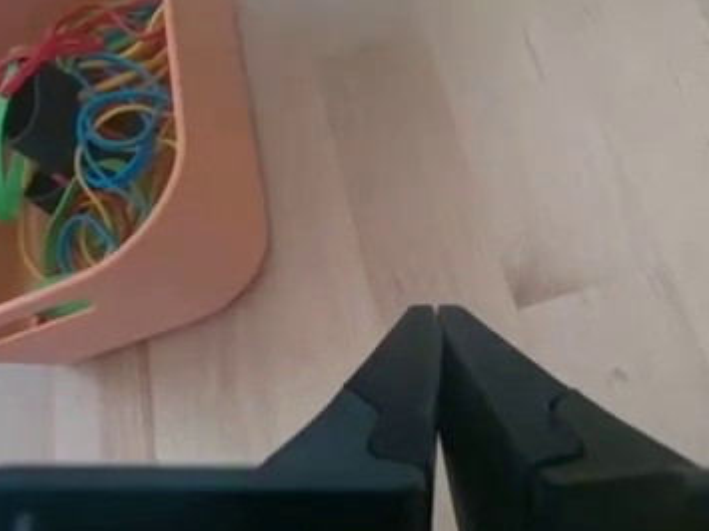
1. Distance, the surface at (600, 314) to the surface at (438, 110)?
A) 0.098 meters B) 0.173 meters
A)
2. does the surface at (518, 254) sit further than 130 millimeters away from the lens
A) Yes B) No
A)
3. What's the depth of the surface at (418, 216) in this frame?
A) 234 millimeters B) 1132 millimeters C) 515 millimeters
A)
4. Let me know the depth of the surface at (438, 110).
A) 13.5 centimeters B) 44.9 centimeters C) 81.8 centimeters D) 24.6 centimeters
D)
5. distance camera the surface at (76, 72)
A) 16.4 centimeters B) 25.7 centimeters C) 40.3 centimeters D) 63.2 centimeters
B)
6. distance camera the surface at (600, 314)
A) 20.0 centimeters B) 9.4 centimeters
A)
